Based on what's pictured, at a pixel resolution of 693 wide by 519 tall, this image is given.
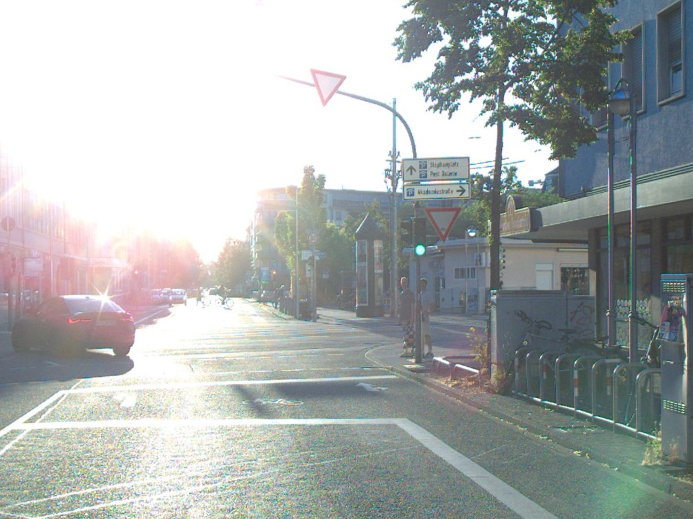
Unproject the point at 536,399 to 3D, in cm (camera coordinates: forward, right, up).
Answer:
(1372, 263, -186)

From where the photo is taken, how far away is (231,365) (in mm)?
21837

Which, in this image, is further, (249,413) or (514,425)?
(249,413)

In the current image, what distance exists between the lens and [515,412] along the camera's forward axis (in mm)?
12568

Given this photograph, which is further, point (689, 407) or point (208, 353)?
point (208, 353)

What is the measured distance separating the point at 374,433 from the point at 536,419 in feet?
6.68

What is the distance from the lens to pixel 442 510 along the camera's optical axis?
23.3 feet

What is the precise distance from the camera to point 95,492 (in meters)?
7.77

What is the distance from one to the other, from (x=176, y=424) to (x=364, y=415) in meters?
2.45

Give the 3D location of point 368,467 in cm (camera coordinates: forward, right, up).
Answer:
(887, 20, -177)

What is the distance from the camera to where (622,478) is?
8.52 meters

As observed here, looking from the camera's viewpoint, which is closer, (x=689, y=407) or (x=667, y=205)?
(x=689, y=407)

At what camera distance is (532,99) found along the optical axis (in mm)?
16208

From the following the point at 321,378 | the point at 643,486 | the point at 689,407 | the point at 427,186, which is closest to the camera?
the point at 643,486

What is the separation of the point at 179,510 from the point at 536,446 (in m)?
4.51

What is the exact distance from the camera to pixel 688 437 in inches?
345

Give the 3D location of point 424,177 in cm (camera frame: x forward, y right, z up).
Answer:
(2208, 172, 173)

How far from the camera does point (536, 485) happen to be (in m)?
8.16

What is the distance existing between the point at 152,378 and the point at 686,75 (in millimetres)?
11462

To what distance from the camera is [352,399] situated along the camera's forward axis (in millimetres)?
14793

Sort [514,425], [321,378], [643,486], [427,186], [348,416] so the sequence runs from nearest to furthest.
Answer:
[643,486] → [514,425] → [348,416] → [321,378] → [427,186]

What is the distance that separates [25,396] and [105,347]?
8908mm

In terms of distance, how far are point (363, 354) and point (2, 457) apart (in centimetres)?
1613
